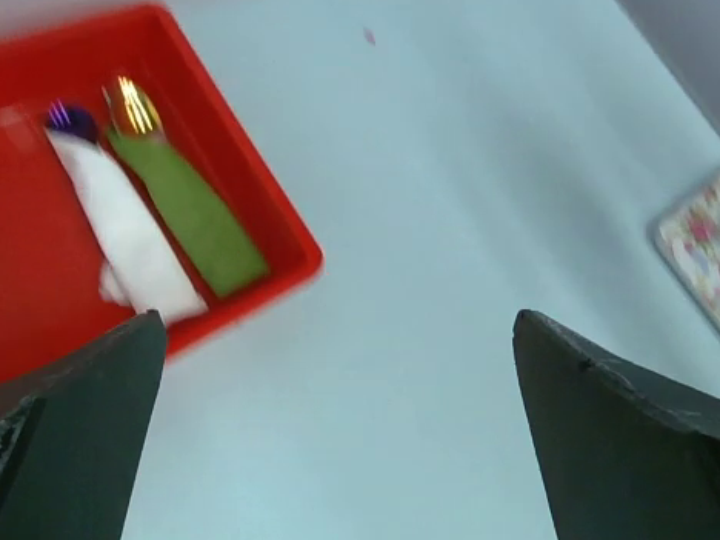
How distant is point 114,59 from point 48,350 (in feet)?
0.853

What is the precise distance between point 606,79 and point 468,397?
0.466m

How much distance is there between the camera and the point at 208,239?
519 mm

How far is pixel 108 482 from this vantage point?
114 mm

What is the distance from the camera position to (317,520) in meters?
0.493

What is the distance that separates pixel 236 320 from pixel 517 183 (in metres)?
0.369

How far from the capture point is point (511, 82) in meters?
0.713

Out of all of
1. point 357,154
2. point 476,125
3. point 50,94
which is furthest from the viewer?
point 476,125

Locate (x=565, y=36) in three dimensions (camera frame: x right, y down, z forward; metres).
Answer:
(0.264, -0.301, 0.769)

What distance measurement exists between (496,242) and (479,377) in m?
0.146

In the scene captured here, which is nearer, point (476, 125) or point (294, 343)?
point (294, 343)

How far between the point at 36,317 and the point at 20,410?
440 mm

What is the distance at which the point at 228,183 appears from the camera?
534 millimetres

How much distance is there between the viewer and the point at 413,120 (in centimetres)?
65.1

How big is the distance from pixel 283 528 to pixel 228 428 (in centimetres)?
9.1

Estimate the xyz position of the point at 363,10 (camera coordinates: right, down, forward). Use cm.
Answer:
(0.4, -29.9, 68.2)

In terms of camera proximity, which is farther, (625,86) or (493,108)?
(625,86)

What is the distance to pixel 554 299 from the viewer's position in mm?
632

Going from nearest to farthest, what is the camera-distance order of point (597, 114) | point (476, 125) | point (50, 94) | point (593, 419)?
point (593, 419), point (50, 94), point (476, 125), point (597, 114)

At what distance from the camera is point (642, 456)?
88 millimetres

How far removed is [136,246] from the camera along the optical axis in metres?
0.496

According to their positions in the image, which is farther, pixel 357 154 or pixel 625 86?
pixel 625 86

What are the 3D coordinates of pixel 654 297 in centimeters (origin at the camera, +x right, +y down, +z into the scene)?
(32.7, 3.1, 67.5)
